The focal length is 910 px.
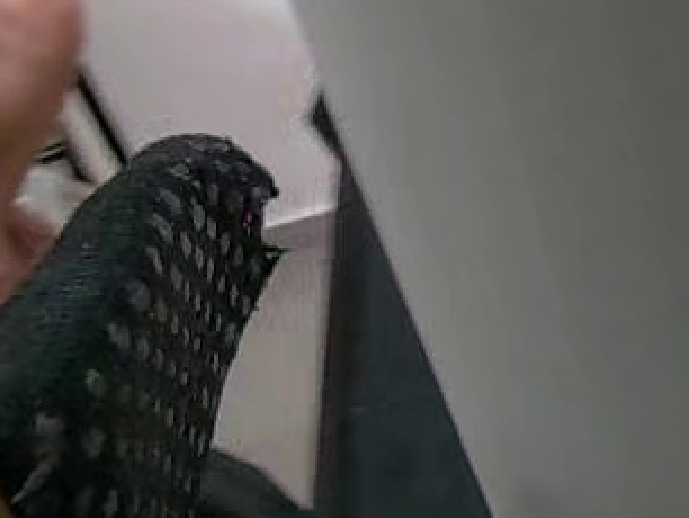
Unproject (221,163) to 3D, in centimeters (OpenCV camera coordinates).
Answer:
(-1.2, -1.0, 9.1)

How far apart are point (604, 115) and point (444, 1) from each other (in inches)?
0.40

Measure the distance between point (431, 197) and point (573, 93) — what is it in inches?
0.56

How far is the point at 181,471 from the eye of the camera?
0.076 meters

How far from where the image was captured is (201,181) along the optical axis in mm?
88

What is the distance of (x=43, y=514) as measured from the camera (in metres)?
0.068

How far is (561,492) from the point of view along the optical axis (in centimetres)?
6.5

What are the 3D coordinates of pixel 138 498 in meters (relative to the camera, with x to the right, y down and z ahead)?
(-0.015, 0.017, 0.071)

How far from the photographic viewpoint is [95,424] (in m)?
0.068

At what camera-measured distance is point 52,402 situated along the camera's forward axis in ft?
0.220

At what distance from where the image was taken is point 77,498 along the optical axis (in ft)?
0.226

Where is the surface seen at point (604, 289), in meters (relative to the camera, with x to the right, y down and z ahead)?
(0.015, 0.002, 0.053)

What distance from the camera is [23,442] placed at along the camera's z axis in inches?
2.65

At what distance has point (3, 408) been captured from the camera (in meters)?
0.067

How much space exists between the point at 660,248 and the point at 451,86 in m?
0.015
